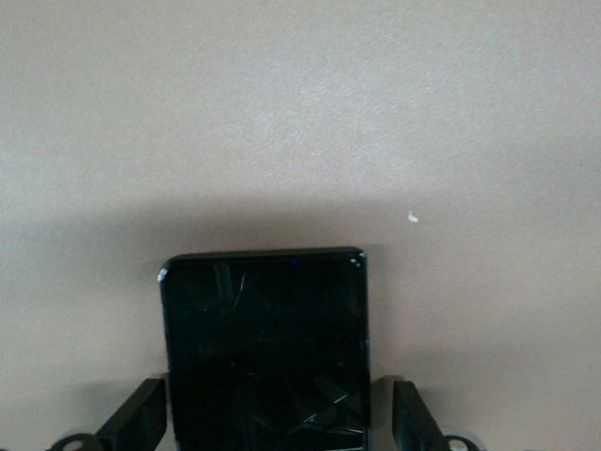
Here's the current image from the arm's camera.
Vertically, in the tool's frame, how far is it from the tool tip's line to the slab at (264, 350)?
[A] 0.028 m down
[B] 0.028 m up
B
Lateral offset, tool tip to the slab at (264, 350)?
0.004 m left
